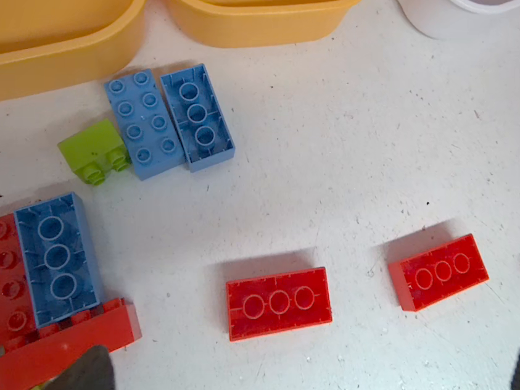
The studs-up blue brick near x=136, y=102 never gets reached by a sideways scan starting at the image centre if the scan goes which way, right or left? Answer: right
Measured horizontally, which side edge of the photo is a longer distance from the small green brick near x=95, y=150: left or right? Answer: right
